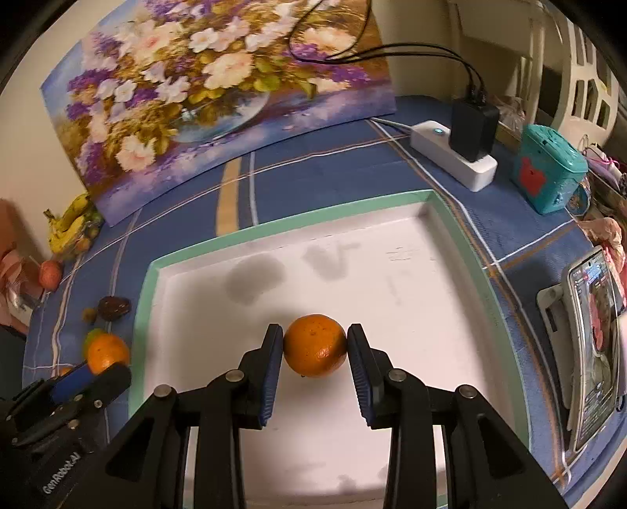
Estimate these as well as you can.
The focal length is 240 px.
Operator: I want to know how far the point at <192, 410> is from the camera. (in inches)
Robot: 2.4in
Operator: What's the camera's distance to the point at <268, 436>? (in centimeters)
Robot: 13.9cm
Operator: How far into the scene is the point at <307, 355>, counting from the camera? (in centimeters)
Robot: 11.5cm
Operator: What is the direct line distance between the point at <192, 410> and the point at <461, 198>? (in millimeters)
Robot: 276mm
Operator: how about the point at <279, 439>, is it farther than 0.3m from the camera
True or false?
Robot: false
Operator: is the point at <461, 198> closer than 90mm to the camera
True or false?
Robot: false
